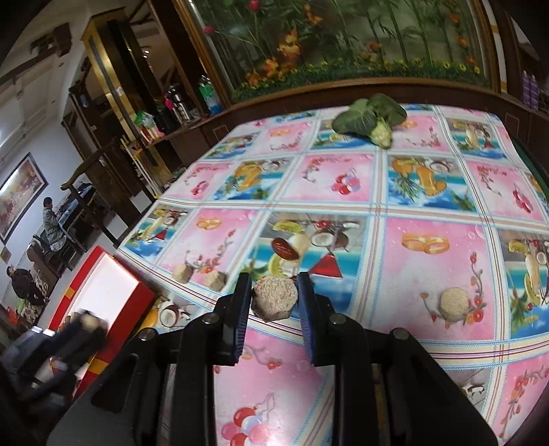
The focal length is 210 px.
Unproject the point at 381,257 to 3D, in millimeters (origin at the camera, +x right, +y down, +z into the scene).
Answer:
(104, 30, 181)

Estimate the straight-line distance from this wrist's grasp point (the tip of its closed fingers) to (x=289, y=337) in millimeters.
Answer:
66

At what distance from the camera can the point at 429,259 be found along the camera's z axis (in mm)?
157

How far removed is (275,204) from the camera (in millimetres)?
292

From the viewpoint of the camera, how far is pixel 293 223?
25.4 cm

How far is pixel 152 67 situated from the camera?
5.012ft

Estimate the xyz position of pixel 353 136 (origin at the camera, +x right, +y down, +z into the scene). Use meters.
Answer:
(0.161, -0.179, 0.371)

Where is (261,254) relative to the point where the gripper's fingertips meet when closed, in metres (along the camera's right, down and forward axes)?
(-0.013, -0.005, 0.110)

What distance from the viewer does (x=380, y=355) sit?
0.063m

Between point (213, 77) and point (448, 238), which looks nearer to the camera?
point (448, 238)

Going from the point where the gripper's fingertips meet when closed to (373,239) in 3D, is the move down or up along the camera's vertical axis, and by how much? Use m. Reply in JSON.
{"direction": "up", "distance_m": 0.023}

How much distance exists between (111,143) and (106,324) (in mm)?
1196

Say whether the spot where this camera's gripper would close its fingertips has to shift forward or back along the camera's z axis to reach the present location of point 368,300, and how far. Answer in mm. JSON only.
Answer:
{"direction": "forward", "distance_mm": 29}

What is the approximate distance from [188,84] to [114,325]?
1646 millimetres

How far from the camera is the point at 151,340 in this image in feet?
0.200

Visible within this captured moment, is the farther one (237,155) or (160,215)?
(237,155)

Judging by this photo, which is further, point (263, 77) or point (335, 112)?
point (263, 77)

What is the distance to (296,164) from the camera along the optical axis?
35.6cm

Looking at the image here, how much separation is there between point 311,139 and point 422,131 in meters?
0.238

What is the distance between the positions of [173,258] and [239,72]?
141.1cm

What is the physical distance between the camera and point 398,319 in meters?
0.135

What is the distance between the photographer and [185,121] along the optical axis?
1.566 m

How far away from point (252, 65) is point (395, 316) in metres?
1.484

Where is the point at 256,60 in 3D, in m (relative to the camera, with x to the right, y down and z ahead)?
(-0.103, -1.063, 1.045)

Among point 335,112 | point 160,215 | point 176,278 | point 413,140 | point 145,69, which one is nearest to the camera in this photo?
point 176,278

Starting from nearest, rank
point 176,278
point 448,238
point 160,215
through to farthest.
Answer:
1. point 448,238
2. point 176,278
3. point 160,215

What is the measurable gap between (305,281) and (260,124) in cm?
56.3
